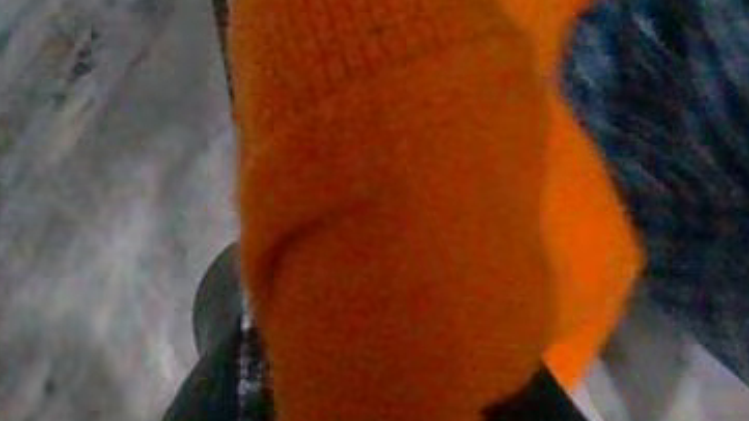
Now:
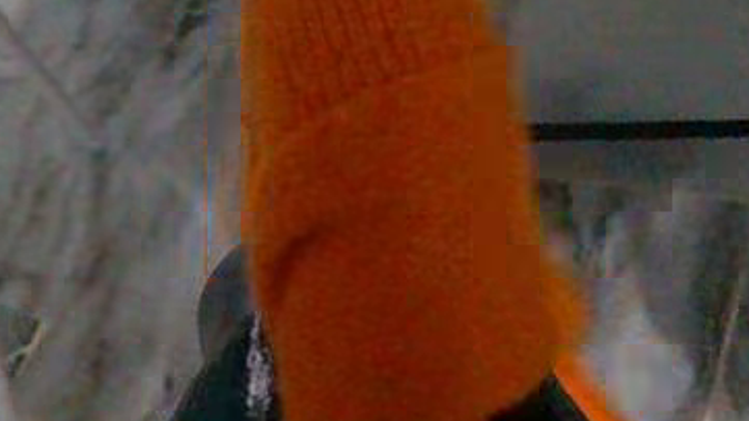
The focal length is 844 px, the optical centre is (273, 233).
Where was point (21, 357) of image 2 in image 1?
out of view
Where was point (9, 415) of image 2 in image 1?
out of view
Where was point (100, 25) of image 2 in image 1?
out of view
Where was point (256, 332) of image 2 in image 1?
on the gripper
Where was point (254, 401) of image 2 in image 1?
on the gripper
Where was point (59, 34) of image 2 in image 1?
out of view
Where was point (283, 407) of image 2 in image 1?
on the gripper
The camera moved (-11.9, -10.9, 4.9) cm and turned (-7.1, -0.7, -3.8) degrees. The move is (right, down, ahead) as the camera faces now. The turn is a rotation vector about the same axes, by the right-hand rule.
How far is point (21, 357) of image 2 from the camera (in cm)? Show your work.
Match in image 1: out of view, so can't triangulate
Estimated depth ≈ 83.2 cm
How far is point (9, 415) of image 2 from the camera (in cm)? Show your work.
Match in image 1: out of view, so can't triangulate
Estimated depth ≈ 69.4 cm
